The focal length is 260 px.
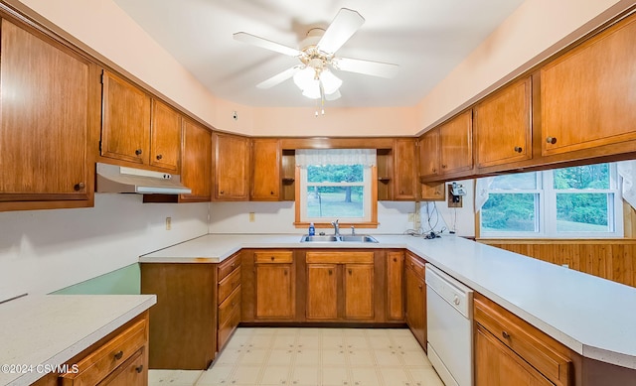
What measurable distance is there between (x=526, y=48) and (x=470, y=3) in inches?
15.2

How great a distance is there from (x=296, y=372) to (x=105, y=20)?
2.60m

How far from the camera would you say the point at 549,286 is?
55.2 inches

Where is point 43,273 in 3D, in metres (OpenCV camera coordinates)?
(-1.41, 0.41, 1.34)

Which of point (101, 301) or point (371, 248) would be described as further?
point (371, 248)

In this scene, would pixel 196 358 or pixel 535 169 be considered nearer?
pixel 535 169

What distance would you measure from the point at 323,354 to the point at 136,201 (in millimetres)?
2005

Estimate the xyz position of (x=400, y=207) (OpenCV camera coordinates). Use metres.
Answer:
(1.05, 0.19, 3.32)

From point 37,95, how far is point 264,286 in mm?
2241

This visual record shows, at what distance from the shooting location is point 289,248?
275 centimetres

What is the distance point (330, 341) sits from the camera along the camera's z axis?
2.48 m

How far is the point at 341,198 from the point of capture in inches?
135

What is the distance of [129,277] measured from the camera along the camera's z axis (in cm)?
195

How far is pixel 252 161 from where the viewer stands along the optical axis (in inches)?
122

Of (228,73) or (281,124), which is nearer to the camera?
(228,73)

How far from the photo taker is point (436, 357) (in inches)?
78.1

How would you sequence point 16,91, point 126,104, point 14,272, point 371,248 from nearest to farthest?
point 16,91 < point 14,272 < point 126,104 < point 371,248

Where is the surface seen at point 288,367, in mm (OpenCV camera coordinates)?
(-236, 1409, 2105)

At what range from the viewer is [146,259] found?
2.07 metres

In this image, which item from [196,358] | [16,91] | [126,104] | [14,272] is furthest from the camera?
[196,358]

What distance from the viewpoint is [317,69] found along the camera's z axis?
171 centimetres

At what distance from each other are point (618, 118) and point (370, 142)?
217 cm

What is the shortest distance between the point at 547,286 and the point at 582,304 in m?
0.23
